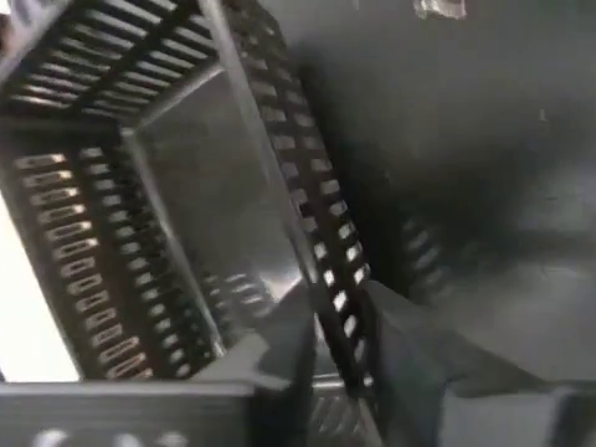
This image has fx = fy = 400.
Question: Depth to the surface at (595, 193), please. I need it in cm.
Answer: 12.0

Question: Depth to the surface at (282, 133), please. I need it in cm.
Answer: 10.6

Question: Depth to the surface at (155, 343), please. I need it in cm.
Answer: 18.0

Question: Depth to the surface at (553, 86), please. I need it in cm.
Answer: 11.9

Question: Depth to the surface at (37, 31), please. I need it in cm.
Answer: 11.8

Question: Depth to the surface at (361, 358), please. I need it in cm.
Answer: 10.1

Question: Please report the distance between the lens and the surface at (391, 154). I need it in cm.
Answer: 14.3

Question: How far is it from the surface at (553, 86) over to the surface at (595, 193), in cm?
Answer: 3.5

